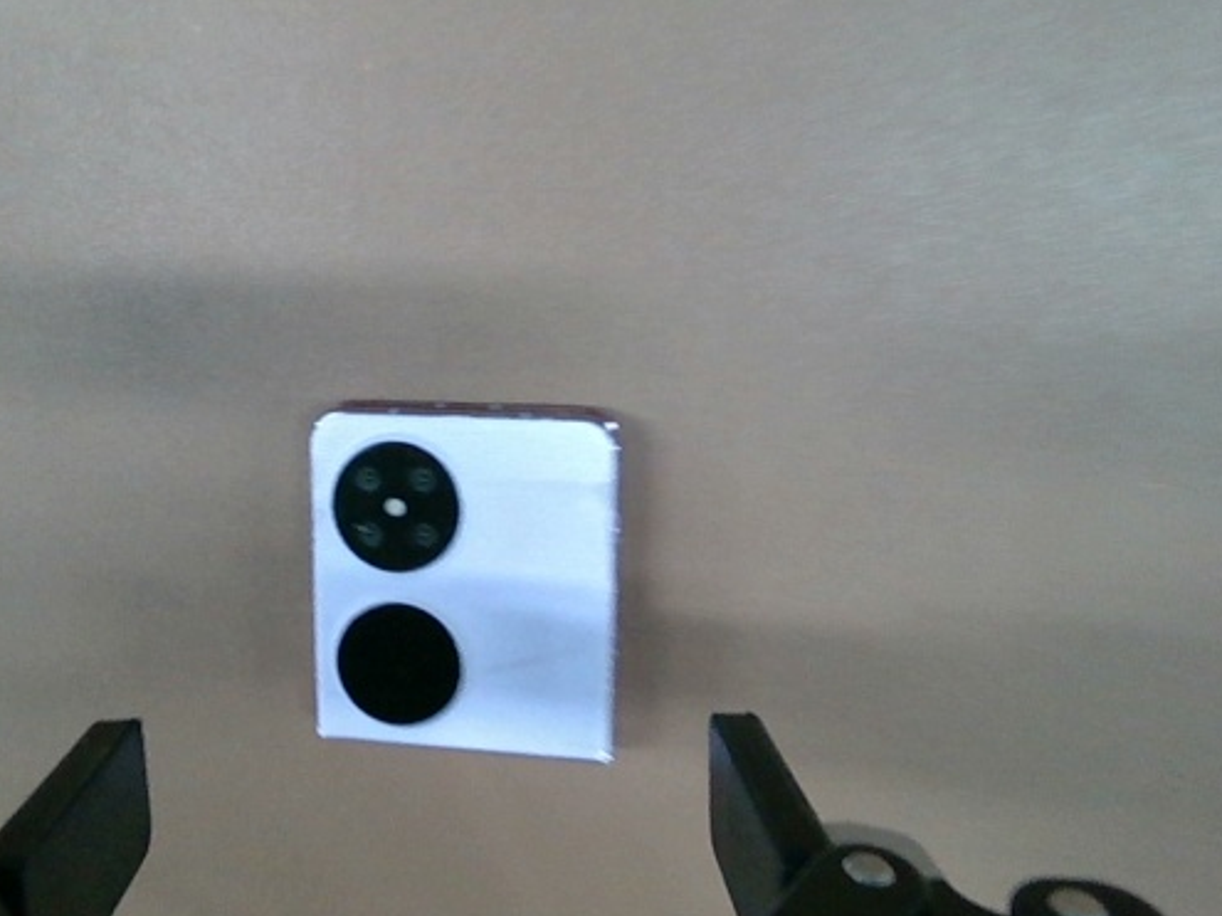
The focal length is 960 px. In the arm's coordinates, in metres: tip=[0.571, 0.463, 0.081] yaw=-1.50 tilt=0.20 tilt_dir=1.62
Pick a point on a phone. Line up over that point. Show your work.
Phone: at (470, 586)
Where the gripper would land: (498, 609)
Error right in the picture: about -0.007 m
Error up in the picture: about 0.005 m
Picture right, in the arm's axes = (cos(yaw), sin(yaw)) = (cos(-1.50), sin(-1.50)) = (0.071, -0.997)
Picture up, in the arm's axes = (-sin(yaw), cos(yaw)) = (0.997, 0.071)
Move = error right * picture right + error up * picture up = -0.007 * (0.071, -0.997) + 0.005 * (0.997, 0.071) = (0.004, 0.007) m
Target = tip + move = (0.571, 0.463) + (0.004, 0.007) = (0.575, 0.470) m
Length of the move = sqrt(0.004^2 + 0.007^2) = 0.008 m
Lined up to begin with (within 0.02 m)? 0.008 < 0.02, so yes
